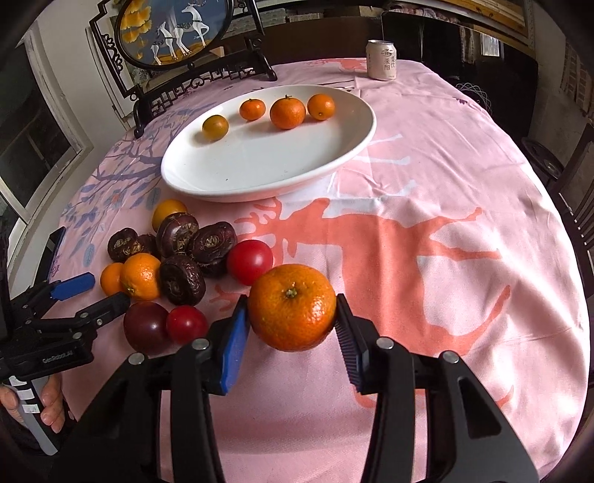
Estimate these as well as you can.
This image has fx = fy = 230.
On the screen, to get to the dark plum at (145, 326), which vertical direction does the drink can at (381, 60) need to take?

Down

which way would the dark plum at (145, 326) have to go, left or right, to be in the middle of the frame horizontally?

Right

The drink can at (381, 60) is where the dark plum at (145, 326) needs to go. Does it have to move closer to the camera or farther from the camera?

Farther

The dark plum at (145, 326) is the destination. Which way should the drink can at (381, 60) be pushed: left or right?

Left

